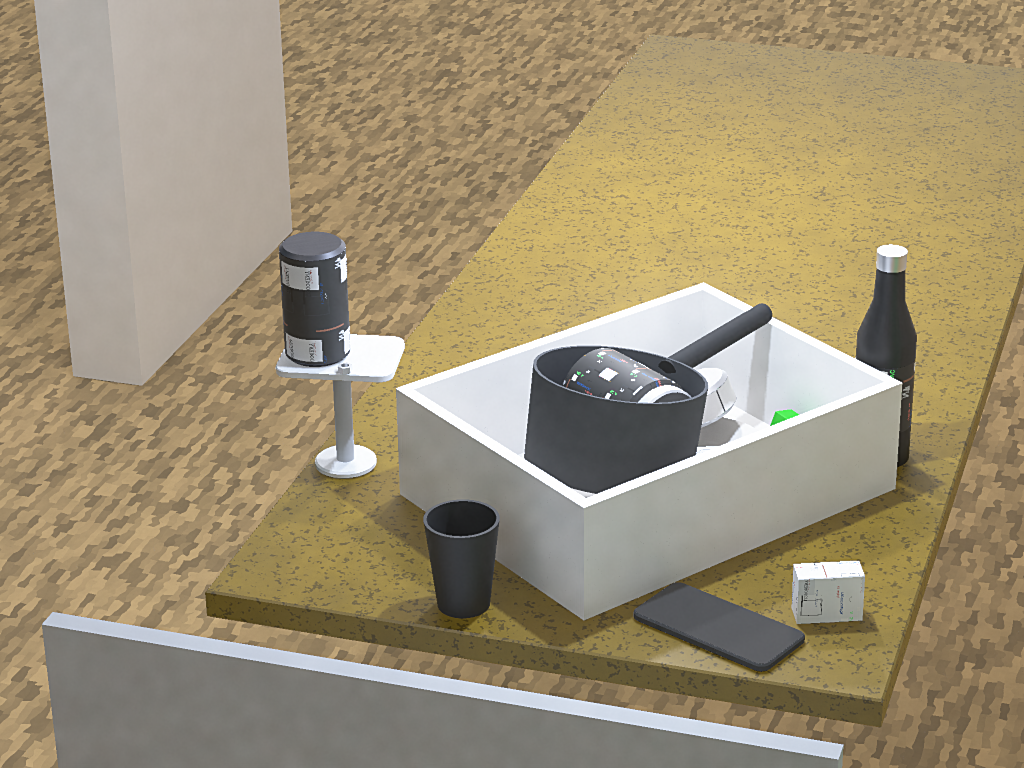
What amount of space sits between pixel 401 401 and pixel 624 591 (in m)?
0.31

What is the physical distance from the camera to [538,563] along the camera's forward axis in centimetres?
236.6

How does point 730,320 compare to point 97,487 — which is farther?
point 97,487

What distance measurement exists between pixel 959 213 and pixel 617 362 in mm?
878

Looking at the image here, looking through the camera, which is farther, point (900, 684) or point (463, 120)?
point (463, 120)

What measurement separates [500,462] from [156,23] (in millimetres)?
2469

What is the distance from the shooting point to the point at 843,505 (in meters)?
2.50

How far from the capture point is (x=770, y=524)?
2442 mm

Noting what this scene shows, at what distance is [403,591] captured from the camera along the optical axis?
2.38 meters

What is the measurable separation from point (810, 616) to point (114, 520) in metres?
2.24

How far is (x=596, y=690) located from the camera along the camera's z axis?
385.5 cm

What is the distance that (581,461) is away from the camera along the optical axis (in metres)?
2.37

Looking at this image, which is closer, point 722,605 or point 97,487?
point 722,605

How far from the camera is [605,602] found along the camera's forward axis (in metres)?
2.34

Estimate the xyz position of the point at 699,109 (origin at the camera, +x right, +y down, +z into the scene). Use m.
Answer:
(0.260, -0.381, 3.494)

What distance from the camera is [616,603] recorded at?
7.705ft

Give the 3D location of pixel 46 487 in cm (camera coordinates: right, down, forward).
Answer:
(-82.1, 18.2, 444.2)

